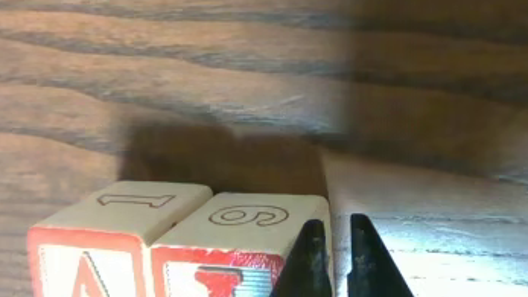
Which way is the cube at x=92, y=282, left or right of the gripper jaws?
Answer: Left
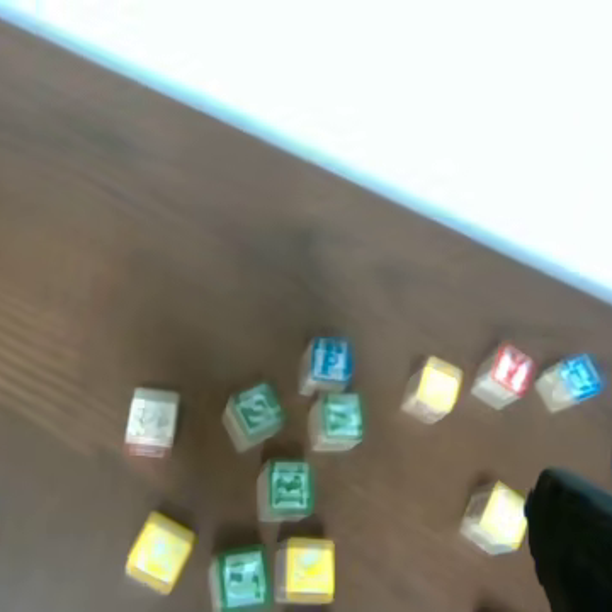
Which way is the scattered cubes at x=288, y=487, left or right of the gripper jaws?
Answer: Right
